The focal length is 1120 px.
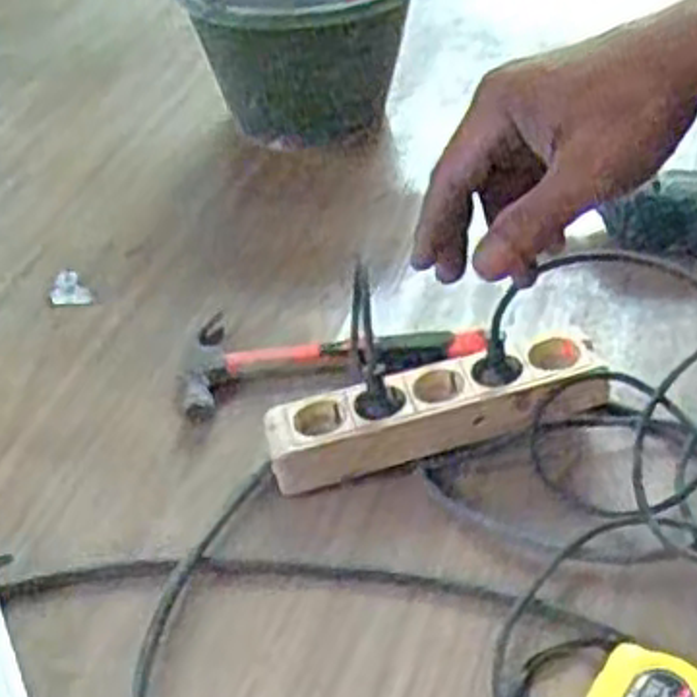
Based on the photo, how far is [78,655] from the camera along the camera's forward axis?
708 millimetres

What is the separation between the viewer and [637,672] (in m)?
0.637

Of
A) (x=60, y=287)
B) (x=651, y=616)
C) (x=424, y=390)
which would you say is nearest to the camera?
(x=651, y=616)

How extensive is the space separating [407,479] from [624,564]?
160mm

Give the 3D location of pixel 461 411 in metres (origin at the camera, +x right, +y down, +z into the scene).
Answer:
(0.079, 0.044, 0.773)

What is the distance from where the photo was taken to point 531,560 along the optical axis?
74.2cm

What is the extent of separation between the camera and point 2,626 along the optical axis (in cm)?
70.1

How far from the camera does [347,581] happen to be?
73.5 centimetres

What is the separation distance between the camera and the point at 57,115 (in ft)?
3.869

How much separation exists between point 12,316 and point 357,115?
39.4 cm

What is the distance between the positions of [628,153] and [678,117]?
0.025 m

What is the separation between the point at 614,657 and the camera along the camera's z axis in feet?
2.133

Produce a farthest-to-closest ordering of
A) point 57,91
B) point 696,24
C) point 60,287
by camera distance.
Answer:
point 57,91, point 60,287, point 696,24

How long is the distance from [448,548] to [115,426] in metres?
0.272

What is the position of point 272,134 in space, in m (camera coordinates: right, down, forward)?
(-0.072, -0.202, 1.068)

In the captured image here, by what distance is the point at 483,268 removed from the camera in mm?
478

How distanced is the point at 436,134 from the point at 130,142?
0.993 feet

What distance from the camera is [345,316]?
96.1 cm

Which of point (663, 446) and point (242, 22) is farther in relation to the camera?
point (242, 22)

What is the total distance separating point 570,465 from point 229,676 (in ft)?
0.927

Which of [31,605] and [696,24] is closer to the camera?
[696,24]

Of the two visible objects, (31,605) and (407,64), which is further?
(407,64)

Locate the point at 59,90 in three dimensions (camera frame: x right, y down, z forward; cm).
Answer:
(-31.1, -27.8, 122.9)
